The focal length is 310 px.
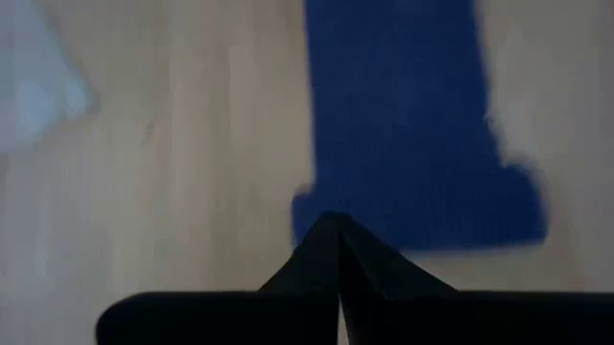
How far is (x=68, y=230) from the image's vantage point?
19.3cm

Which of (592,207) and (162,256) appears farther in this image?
(162,256)

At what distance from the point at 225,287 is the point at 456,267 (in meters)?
0.121

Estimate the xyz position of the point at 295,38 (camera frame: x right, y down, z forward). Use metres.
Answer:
(-0.008, -0.083, 0.187)

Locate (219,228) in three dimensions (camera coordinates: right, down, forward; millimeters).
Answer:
(-51, 30, 177)

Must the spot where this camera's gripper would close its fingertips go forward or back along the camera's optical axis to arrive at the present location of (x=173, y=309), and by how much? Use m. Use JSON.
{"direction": "back", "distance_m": 0.074}

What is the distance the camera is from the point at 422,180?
0.162 metres

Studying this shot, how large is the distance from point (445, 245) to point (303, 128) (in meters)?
0.097

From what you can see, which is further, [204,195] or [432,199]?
[204,195]

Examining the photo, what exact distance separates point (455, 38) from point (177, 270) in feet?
0.669

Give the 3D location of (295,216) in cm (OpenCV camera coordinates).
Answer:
(-0.7, 2.2, 17.1)

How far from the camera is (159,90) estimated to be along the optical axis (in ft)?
0.649

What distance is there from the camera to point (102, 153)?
0.198m

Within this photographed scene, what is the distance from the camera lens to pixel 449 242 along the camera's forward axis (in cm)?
15.5

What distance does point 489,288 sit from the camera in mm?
149

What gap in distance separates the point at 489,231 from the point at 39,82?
0.985 ft

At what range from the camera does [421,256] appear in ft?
0.514

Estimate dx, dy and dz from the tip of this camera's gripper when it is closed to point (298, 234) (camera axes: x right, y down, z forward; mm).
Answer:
(-16, 13, 59)

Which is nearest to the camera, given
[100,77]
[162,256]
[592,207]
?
[592,207]

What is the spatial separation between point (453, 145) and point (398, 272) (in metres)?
0.118

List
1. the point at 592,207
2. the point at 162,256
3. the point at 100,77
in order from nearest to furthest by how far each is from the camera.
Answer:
the point at 592,207, the point at 162,256, the point at 100,77

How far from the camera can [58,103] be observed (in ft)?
0.690

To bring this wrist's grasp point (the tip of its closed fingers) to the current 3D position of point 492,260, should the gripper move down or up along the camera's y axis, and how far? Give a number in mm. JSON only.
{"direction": "down", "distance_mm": 23}

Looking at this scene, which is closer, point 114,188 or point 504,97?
point 504,97

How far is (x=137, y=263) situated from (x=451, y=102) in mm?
200

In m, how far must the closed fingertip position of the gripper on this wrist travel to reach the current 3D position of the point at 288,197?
0.067

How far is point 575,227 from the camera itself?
0.483 ft
